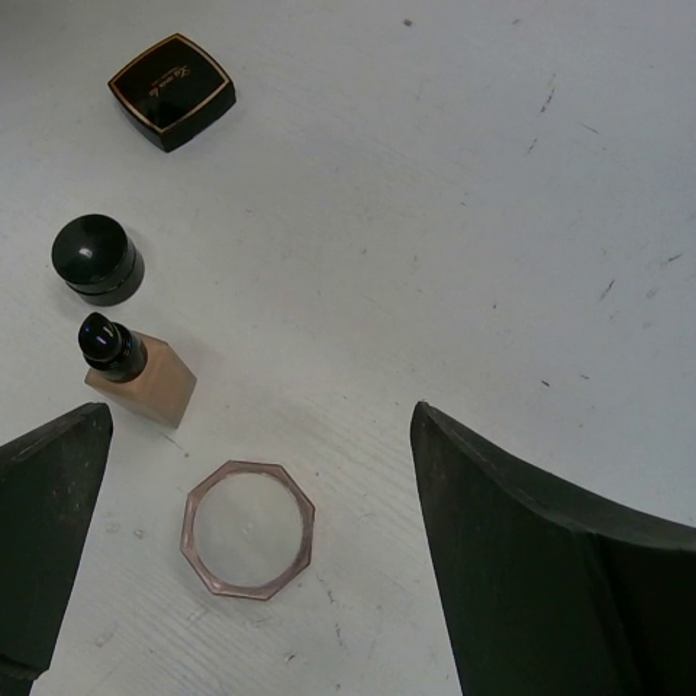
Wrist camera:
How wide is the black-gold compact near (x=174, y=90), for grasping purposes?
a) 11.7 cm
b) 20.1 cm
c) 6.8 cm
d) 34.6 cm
c
